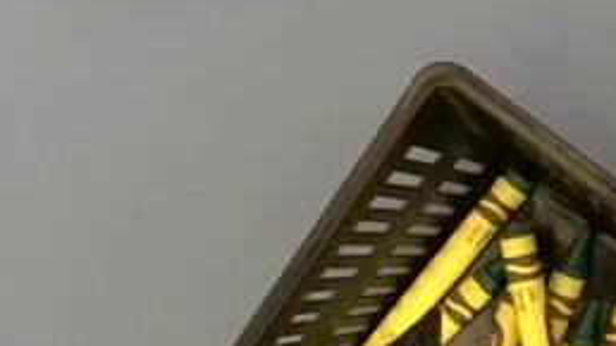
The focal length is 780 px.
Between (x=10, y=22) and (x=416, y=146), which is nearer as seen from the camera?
(x=416, y=146)

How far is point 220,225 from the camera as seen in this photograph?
248mm

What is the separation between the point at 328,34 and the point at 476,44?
1.77 inches

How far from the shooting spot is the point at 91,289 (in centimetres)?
27.2

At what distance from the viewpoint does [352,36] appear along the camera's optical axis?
0.744ft

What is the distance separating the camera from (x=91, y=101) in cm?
27.0

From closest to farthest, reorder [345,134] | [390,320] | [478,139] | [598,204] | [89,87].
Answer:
[598,204] < [478,139] < [390,320] < [345,134] < [89,87]

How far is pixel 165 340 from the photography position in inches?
10.17

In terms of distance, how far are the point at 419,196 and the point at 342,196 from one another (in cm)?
2.6

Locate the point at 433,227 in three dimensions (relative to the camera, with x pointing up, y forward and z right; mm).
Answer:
(-14, 200, 33)

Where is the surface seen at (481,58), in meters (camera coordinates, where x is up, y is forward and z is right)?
(0.032, 0.209, 0.048)

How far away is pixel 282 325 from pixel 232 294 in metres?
0.068

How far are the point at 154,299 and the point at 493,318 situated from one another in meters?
0.113

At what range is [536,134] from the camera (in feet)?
0.479

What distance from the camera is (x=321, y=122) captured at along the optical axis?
23.2 centimetres

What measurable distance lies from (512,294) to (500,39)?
0.229ft

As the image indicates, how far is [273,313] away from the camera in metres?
0.175

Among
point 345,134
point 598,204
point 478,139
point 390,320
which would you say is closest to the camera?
point 598,204

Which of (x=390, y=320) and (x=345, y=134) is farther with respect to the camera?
(x=345, y=134)

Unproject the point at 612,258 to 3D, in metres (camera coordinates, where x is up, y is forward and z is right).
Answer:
(-0.022, 0.186, 0.077)

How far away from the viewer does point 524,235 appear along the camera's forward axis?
18.3 centimetres

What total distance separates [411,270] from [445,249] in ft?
0.055

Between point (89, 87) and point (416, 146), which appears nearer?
point (416, 146)
